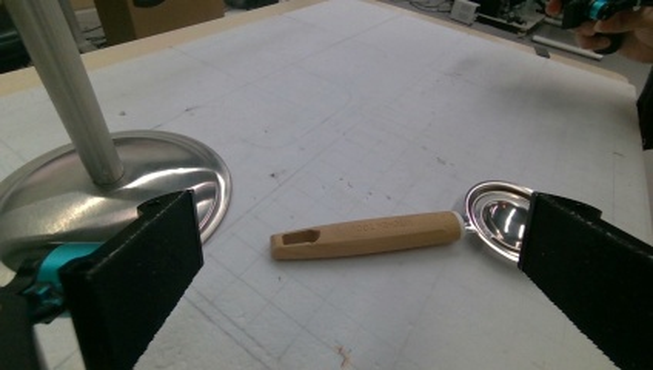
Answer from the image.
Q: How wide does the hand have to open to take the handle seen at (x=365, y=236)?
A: 2.0 cm
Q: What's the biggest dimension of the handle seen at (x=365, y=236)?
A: 12.3 cm
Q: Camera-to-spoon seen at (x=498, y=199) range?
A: 24.9 cm
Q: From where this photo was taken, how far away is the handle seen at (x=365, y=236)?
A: 20.5 cm
